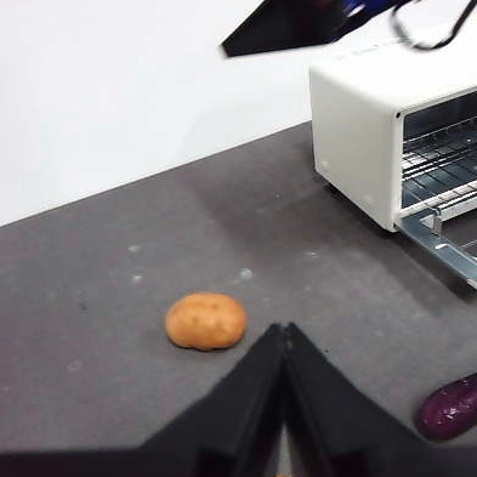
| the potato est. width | 2.6 inches. |
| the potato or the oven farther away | The oven. |
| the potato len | 3.7 inches. |
